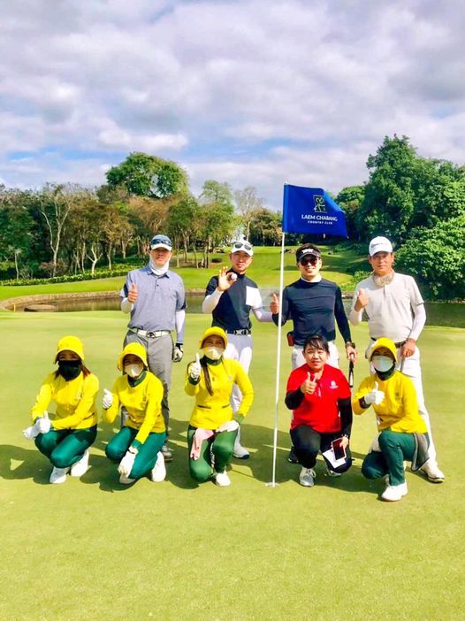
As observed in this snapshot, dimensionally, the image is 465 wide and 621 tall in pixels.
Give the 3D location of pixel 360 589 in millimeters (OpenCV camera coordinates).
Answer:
(770, 1681, 3025)

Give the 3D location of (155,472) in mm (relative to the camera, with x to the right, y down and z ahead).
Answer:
(-729, 1528, 4730)

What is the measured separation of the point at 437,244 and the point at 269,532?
135 ft

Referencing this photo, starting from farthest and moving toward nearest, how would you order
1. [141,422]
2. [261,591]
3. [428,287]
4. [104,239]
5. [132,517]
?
[104,239] → [428,287] → [141,422] → [132,517] → [261,591]

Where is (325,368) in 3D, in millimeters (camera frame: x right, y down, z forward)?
(919, 570, 4945)

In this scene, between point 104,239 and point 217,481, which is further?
point 104,239

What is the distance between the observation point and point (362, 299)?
5.14 metres

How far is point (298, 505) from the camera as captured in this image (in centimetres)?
416

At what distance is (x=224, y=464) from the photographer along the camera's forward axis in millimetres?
4629

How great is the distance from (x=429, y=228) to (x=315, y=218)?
50082 mm

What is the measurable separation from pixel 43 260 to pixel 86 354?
6347 cm

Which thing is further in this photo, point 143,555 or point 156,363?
point 156,363

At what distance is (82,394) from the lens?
496 centimetres

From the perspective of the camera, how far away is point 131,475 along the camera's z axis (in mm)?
4469

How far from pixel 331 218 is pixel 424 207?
52247 mm

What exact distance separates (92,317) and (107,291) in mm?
32270

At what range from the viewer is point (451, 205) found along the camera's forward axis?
4972 cm

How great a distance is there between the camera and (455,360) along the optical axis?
10.3 metres

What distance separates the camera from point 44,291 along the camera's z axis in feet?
162

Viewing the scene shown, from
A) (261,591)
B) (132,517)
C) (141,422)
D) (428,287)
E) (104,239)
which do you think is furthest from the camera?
(104,239)

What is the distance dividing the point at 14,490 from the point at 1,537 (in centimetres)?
87

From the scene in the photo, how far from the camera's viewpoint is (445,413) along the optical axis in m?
6.74

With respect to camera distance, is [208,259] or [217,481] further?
[208,259]
